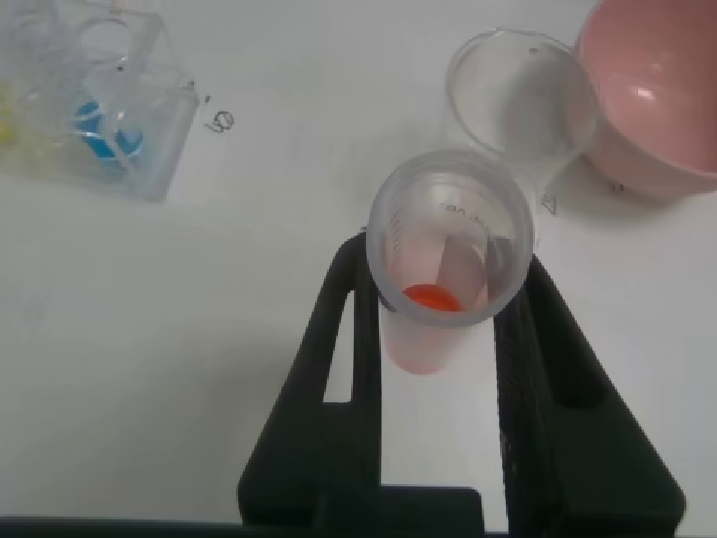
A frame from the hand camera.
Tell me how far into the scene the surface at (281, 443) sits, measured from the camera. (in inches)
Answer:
I'd say 3.0 inches.
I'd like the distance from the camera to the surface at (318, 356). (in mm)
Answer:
Approximately 92 millimeters.
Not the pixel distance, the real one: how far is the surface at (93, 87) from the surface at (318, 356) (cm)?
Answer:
It comes to 24.0 centimeters.
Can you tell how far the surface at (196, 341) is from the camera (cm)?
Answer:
Roughly 29.1 centimeters from the viewpoint.
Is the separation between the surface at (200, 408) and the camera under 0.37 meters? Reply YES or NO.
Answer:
YES
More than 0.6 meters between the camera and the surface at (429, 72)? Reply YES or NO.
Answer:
NO
